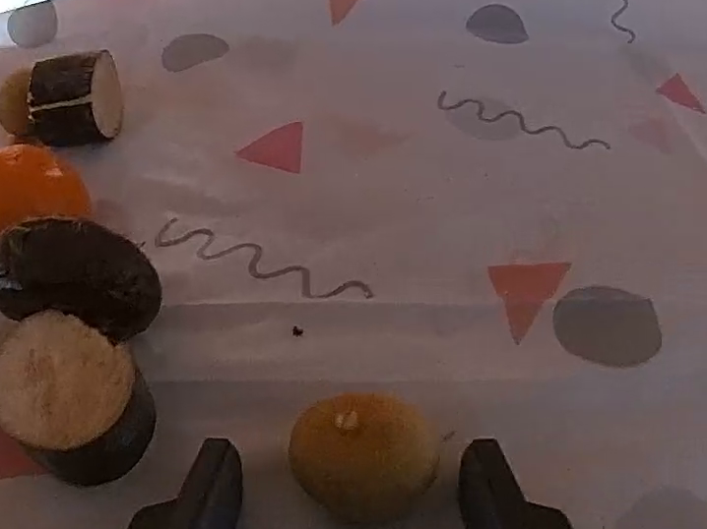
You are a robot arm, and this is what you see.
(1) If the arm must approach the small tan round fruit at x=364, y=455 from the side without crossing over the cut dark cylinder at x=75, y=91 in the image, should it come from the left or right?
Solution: Right
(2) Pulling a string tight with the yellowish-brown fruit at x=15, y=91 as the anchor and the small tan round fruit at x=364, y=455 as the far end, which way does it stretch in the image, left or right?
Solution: Right
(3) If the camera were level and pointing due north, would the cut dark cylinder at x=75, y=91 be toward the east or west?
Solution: West
